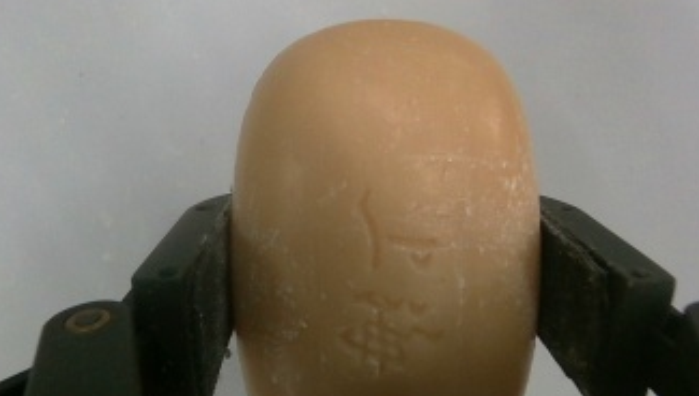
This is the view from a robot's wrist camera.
**Guess how far the surface at (x=300, y=147) is from the lens. Answer in inches.**
About 2.7 inches

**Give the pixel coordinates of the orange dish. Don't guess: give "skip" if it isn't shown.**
skip

